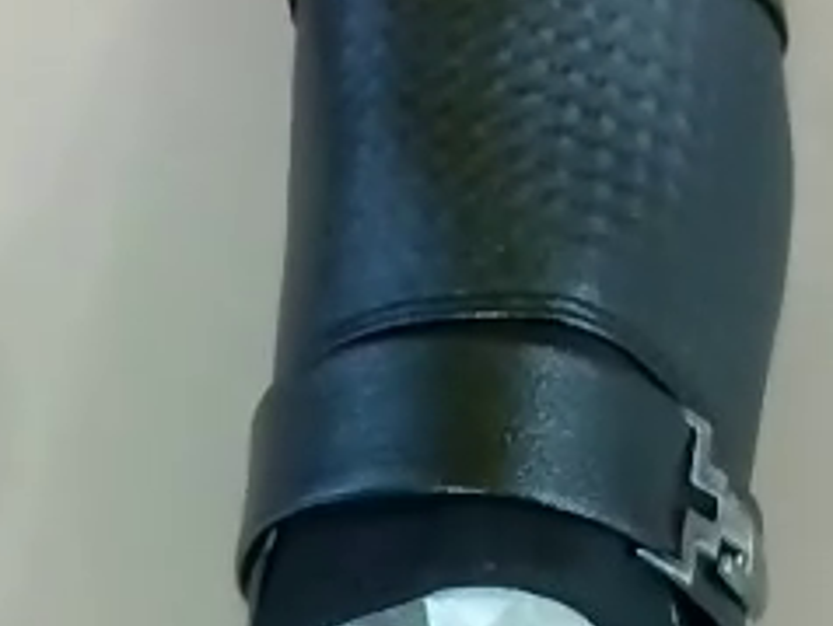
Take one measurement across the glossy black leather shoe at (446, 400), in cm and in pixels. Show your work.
Actual span ≈ 7.1 cm
Opposite edges: (273, 386), (758, 426)
Span in the image = √((758 - 273)² + (426 - 386)²) = 487 px
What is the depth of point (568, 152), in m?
0.170
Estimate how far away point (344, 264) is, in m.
0.178
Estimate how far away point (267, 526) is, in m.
0.175
